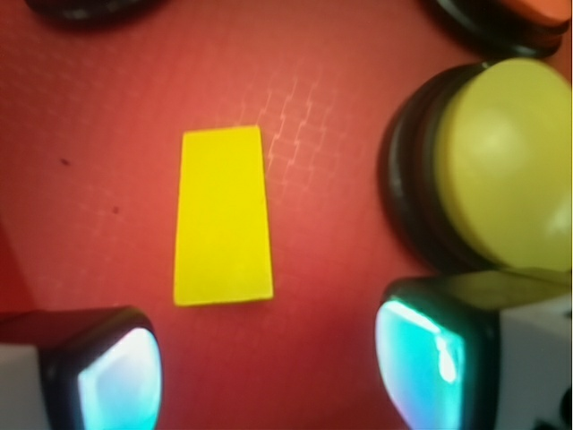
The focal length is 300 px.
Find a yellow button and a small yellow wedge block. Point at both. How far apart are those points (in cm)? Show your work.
Yellow button: at (502, 159), depth ≈ 8.3 cm
Small yellow wedge block: at (224, 266), depth ≈ 9.2 cm
Offset across the image ≈ 9.0 cm
Depth offset = 9.2 - 8.3 = 0.9 cm
Total distance = √(offset across the image² + depth offset²) = √(9.0² + 0.9²) = 9.0 cm
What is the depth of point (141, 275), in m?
0.113
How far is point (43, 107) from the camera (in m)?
0.117
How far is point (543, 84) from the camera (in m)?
0.086
